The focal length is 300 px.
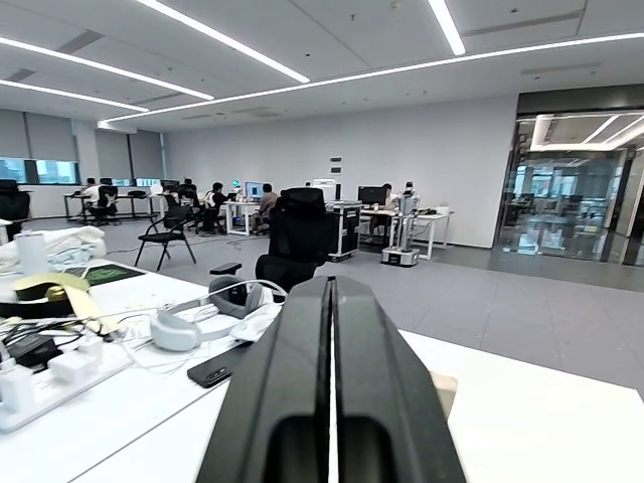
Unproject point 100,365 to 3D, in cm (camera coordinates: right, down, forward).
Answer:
(-42.8, 19.0, 57.2)

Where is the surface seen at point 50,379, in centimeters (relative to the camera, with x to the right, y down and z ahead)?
(-45.9, 19.1, 50.0)

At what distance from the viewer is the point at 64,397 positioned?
1.612 ft

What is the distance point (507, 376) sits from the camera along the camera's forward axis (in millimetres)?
612

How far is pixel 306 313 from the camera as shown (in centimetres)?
7.7

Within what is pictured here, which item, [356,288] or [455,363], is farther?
[455,363]

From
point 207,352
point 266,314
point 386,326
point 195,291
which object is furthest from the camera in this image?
point 195,291

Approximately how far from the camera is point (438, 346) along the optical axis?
709mm

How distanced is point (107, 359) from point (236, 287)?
13.49 inches

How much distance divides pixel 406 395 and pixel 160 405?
554mm

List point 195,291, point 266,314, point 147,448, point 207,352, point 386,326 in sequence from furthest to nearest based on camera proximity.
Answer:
point 195,291 > point 266,314 > point 207,352 > point 147,448 > point 386,326

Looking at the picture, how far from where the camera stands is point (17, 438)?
1.337ft

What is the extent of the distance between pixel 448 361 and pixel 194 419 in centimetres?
49.4

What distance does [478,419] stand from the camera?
1.619ft

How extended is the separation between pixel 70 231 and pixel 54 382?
1.081m

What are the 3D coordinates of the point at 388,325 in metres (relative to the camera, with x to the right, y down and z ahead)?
(0.014, 0.014, 0.072)

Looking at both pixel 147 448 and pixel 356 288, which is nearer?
pixel 356 288

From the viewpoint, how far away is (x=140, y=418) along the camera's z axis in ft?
1.509

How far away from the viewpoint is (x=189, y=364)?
59.9 centimetres

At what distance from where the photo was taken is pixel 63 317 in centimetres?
77.8

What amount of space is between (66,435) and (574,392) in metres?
0.841

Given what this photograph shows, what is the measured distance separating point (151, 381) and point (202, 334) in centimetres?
15.2

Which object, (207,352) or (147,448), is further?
(207,352)
